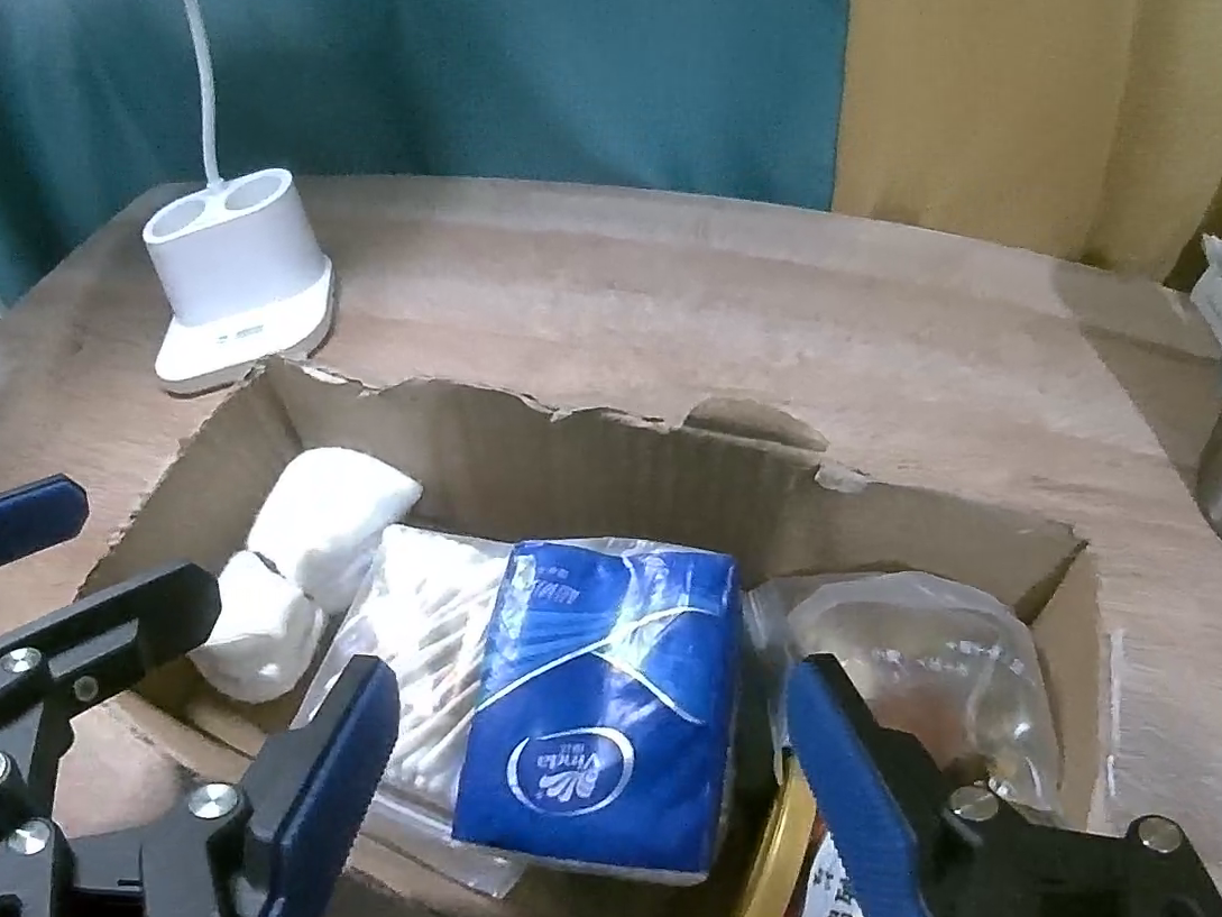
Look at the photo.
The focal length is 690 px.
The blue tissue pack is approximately 2 in in width.
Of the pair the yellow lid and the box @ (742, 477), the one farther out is the box.
